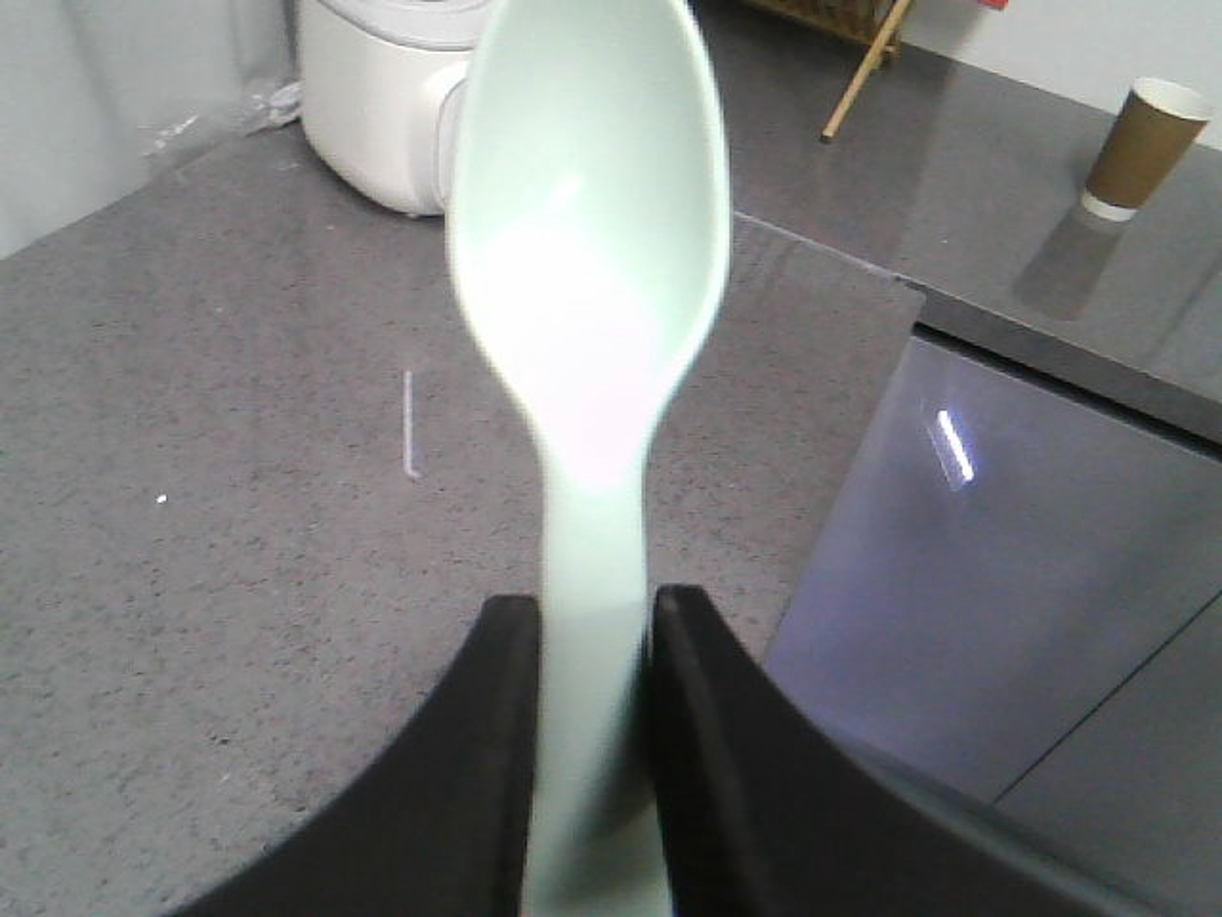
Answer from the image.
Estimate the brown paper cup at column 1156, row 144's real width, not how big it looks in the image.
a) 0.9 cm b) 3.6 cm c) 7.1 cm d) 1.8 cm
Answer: c
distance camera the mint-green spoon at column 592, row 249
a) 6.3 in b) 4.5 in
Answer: a
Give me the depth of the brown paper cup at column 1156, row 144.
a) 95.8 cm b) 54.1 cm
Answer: a
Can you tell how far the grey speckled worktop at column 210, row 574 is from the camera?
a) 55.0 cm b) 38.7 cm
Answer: a
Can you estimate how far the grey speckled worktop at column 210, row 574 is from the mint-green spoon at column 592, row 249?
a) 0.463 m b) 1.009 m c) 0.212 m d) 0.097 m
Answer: a
